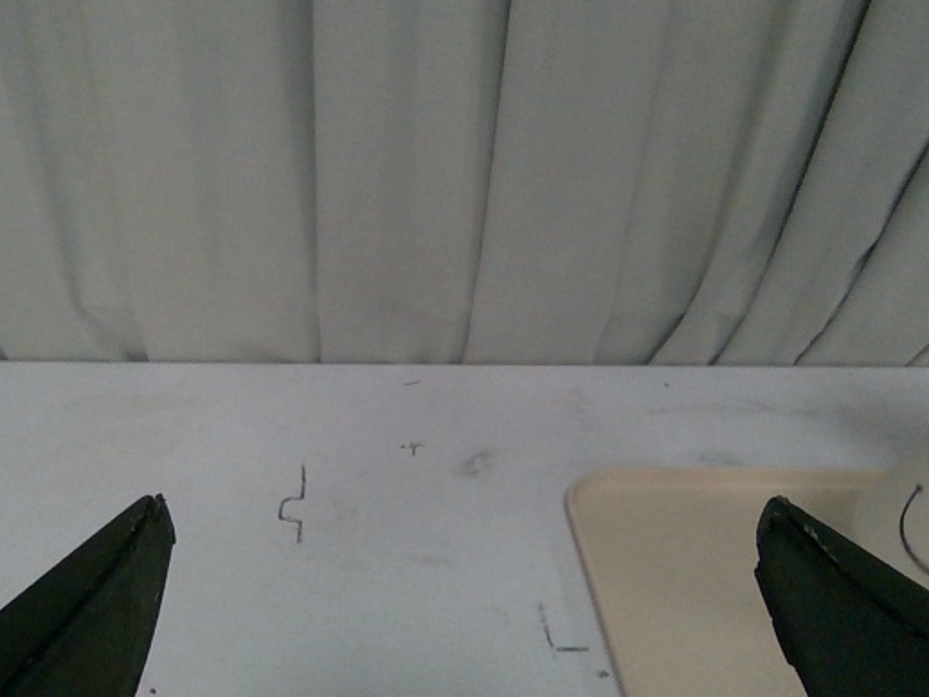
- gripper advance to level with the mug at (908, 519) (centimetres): 20
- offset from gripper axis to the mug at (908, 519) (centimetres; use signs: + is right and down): [27, 19]
